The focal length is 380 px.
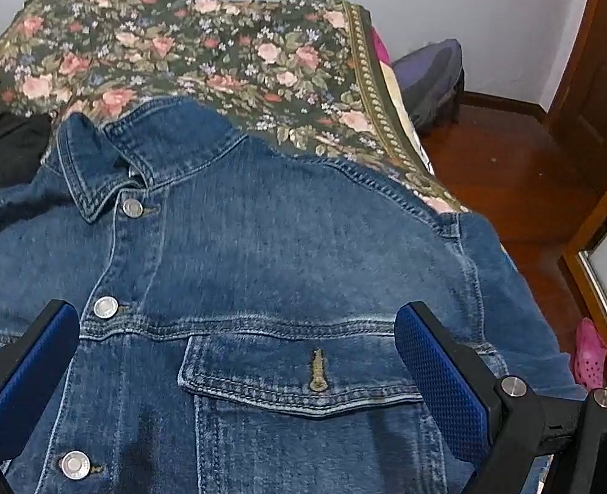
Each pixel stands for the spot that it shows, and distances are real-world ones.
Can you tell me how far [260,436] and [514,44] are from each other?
2032 millimetres

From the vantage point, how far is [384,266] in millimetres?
254

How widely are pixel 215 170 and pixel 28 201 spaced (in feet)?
0.556

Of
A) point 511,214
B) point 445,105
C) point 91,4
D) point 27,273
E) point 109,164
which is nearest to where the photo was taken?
point 27,273

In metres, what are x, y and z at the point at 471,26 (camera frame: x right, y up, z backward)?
(0.828, 0.960, -1.399)

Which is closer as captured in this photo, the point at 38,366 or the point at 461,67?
the point at 38,366

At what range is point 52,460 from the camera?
0.455ft

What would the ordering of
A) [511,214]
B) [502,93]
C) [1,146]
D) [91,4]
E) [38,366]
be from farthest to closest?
[502,93] → [511,214] → [91,4] → [1,146] → [38,366]

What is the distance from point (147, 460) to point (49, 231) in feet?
0.694

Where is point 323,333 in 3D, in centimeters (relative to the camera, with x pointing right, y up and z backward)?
(1.2, -4.6, -19.8)

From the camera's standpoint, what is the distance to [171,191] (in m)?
0.282

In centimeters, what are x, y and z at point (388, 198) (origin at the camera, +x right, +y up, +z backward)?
(6.9, 3.7, -29.6)

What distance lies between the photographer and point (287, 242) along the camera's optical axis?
264mm

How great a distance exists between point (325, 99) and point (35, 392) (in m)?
0.574

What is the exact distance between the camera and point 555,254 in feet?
3.813

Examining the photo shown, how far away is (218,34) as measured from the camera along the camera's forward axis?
22.43 inches

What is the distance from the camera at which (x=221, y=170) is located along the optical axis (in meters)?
0.291

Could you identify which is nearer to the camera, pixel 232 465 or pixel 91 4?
pixel 232 465

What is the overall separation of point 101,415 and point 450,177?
1.359m

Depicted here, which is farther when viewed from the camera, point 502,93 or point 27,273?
point 502,93

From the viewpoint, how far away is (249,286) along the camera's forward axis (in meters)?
0.227

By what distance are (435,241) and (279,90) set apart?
0.392 metres

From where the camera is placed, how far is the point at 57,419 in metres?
0.157
